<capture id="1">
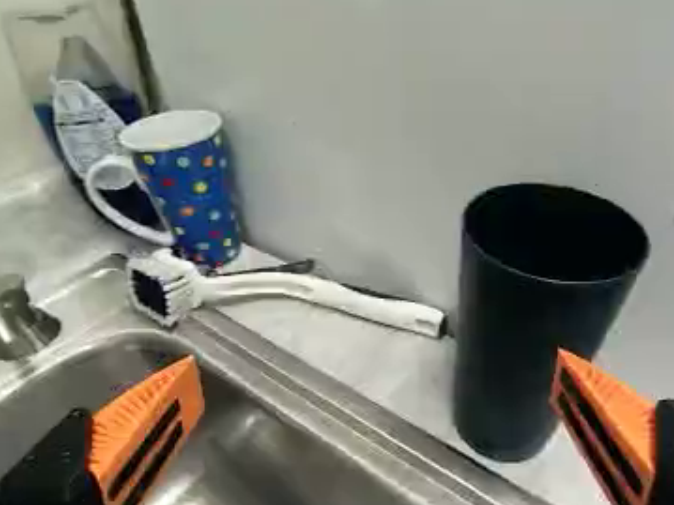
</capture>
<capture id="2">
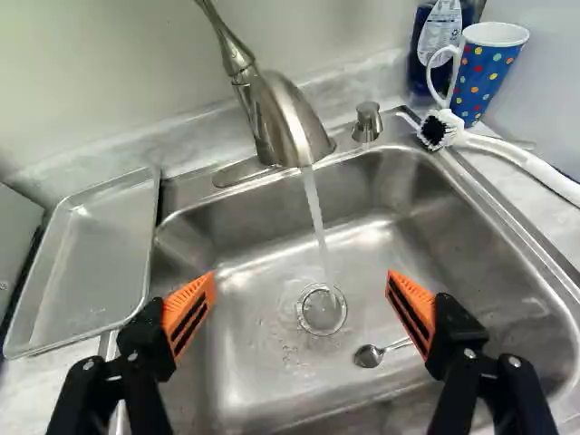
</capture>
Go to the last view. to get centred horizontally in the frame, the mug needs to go left.
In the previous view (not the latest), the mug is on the left.
